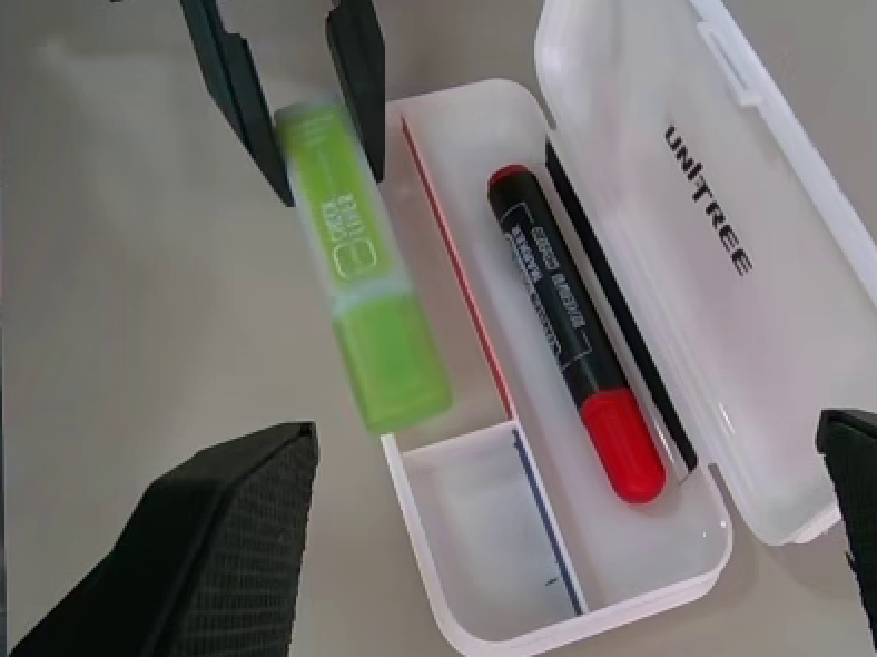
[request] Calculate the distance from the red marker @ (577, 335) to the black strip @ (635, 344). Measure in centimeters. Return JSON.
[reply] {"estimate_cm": 2.1}
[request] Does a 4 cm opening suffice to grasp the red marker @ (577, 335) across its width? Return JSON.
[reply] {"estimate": true}
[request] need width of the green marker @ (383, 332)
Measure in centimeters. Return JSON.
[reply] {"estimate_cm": 2.1}
